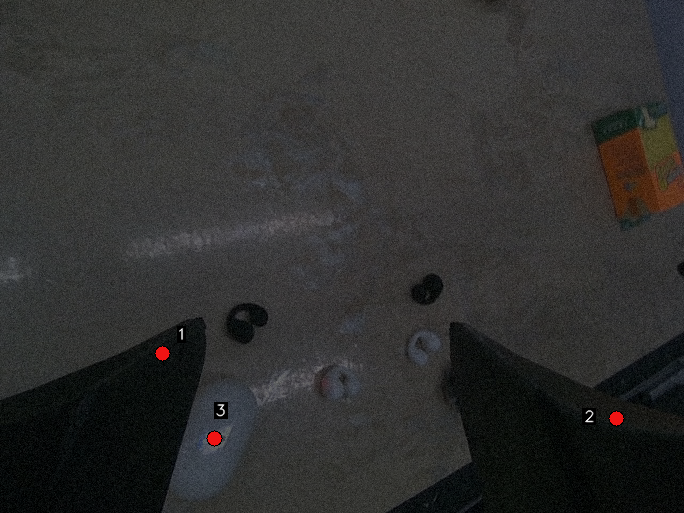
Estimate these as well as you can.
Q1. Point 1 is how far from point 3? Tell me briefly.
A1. Around 5.7 inches.

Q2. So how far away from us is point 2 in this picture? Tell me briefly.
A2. Estimated at 2.7 inches.

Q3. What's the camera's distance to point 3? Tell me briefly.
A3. Somewhere near 9.1 inches.

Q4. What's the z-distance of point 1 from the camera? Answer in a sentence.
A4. Point 1 sits about 4.4 inches away.

